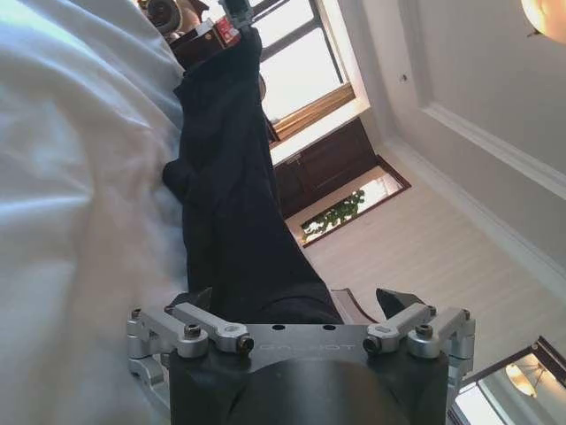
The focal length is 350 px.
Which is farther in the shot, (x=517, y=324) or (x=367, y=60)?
(x=367, y=60)

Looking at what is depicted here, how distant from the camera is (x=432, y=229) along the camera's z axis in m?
4.189

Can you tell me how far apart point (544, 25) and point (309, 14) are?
157.19 inches

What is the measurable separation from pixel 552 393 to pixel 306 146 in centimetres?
379.9

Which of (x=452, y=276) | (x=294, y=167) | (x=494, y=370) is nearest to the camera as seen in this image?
(x=494, y=370)

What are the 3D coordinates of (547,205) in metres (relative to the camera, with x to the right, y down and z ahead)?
(2.314, -0.084, 2.955)

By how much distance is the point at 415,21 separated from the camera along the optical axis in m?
3.437

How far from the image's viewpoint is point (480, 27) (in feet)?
8.889

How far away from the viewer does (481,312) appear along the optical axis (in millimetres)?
3369

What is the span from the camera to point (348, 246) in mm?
4568

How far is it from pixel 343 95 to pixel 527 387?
14.108 ft

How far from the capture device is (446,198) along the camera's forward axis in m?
4.381

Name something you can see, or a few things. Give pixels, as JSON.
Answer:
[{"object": "black cloth", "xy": [229, 195]}]

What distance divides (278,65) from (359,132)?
1.613 meters

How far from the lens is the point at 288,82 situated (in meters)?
5.454

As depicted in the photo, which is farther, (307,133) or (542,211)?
(307,133)

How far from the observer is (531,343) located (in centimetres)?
303.2

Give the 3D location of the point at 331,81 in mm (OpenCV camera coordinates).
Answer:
(854, -2180, 5643)
